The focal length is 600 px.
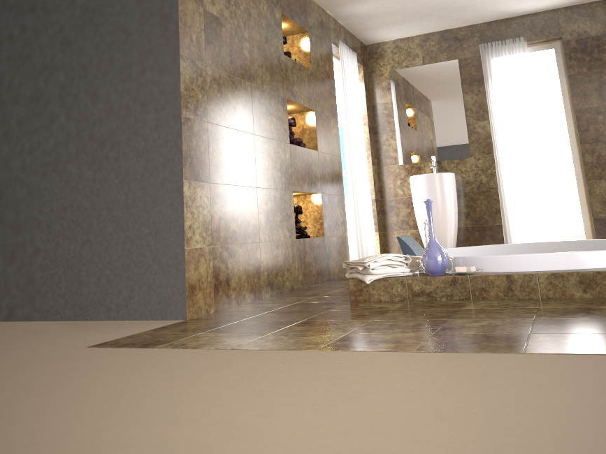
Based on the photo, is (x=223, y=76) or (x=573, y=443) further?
(x=223, y=76)

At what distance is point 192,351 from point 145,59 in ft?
5.91

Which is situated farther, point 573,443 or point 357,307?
point 357,307

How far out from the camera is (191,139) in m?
3.33

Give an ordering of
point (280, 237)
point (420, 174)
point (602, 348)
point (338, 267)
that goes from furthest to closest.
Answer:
point (420, 174)
point (338, 267)
point (280, 237)
point (602, 348)

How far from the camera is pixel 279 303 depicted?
3728 millimetres

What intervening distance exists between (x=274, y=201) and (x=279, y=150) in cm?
40

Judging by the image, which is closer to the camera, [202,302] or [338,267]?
[202,302]

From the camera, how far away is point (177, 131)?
3264mm

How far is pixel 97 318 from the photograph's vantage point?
347cm

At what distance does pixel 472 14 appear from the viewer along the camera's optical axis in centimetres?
597

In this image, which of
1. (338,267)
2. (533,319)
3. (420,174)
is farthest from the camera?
(420,174)

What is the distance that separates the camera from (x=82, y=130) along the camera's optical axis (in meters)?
3.53

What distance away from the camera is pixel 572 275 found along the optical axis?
122 inches

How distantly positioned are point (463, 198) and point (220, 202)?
356 cm

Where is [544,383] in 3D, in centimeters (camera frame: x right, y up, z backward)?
(58, -37, -158)

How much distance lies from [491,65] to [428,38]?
75 centimetres

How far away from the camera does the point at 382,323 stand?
270 centimetres

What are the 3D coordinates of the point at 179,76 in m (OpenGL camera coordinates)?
(-0.68, 0.83, -3.26)

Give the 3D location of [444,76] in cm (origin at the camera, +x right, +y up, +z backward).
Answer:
(155, 162, -644)

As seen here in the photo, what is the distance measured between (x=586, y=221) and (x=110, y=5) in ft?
16.0

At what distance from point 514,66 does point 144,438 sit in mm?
5794

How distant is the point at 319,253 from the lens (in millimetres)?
4990
